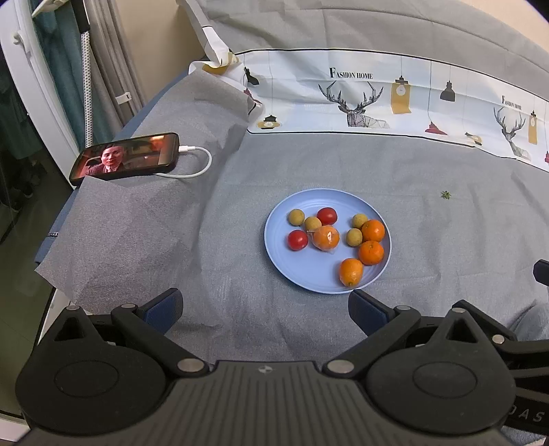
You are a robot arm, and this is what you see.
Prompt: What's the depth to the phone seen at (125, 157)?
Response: 29.8 cm.

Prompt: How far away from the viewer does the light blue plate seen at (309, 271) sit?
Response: 36.6 cm.

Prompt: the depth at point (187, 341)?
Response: 27.5 cm.

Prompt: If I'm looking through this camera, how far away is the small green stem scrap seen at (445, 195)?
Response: 43.8 cm.

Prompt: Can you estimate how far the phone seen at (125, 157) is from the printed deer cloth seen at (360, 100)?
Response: 61.8 cm.

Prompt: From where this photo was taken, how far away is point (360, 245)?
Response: 38.3 cm.

